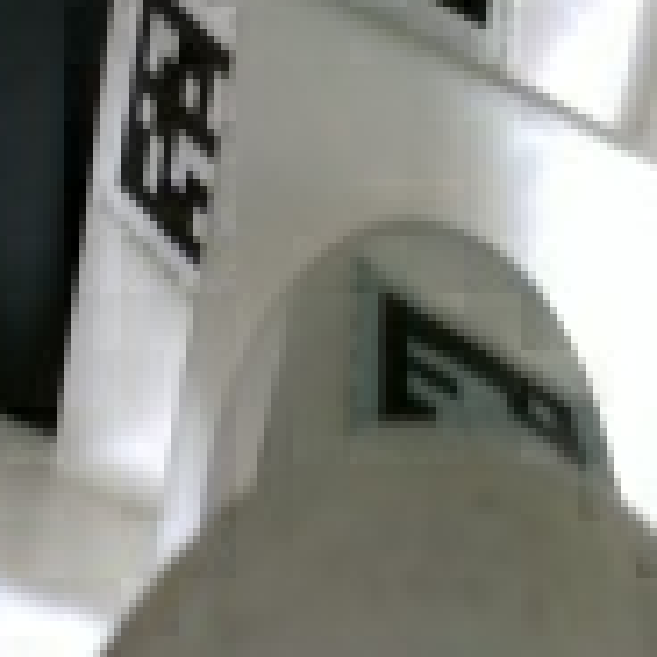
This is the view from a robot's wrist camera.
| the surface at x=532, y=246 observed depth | 13.2 centimetres. |
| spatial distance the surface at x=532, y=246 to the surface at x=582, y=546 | 6.6 centimetres. |
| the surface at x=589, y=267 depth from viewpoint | 13.3 centimetres. |
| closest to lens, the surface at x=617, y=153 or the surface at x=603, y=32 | The surface at x=617, y=153. |
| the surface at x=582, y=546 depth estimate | 6.7 centimetres. |
